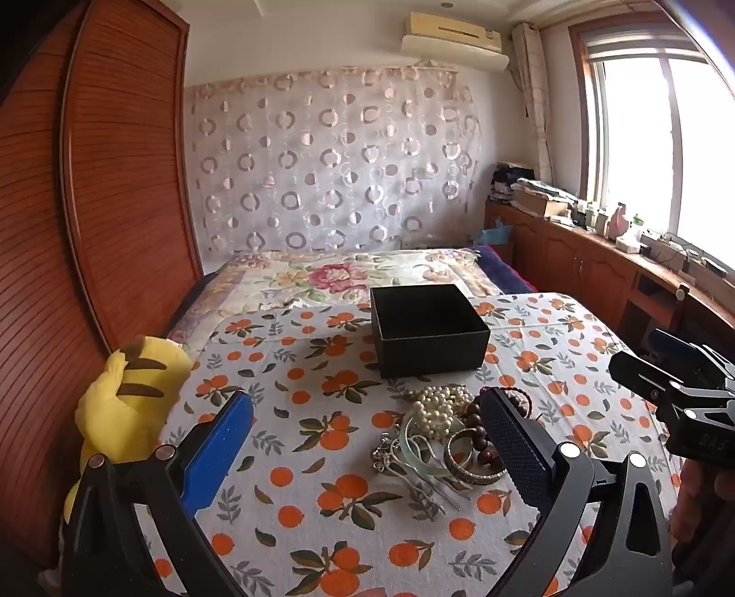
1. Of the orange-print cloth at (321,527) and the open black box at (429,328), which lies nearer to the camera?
Should be the orange-print cloth.
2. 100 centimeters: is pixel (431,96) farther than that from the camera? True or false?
True.
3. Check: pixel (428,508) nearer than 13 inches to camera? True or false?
True.
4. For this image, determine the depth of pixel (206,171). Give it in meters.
The depth is 1.760 meters.
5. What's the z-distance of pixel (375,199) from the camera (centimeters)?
209.3 centimeters.
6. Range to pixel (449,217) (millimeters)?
2181 millimeters or so.
